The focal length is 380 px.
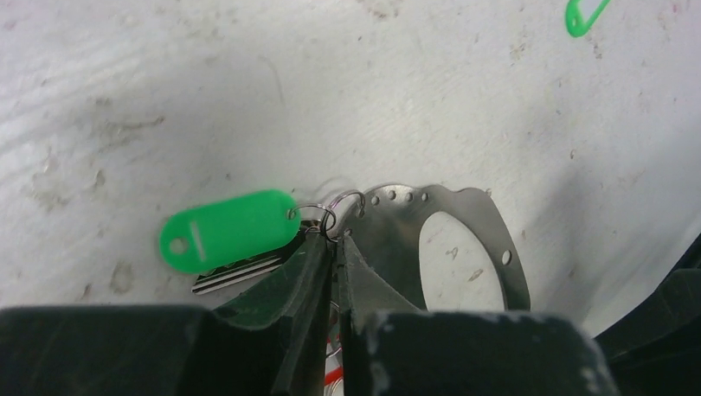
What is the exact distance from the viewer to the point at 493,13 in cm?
18.3

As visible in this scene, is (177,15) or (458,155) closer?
(177,15)

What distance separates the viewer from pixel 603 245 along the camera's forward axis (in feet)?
0.892

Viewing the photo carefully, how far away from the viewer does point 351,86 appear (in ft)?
0.491

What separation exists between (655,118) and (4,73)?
0.372 metres

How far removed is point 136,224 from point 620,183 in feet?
1.004

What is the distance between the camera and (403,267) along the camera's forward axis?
0.581ft

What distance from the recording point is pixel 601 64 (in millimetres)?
236

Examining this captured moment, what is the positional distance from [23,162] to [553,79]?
0.795ft

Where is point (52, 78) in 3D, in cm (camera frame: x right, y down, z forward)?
(-8.3, -3.3, 10.2)

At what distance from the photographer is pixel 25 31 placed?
0.098 m

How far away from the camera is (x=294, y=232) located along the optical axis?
0.464 ft

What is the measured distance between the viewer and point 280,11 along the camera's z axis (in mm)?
131

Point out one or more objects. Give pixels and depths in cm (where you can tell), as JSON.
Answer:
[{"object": "keyring", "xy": [332, 219]}, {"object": "green-tagged key", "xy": [225, 232], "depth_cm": 12.8}]

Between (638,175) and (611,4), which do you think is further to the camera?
(638,175)

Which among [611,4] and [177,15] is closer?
[177,15]

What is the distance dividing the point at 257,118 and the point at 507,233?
15.4cm

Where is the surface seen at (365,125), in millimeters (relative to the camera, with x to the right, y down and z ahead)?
(6, -30, 156)
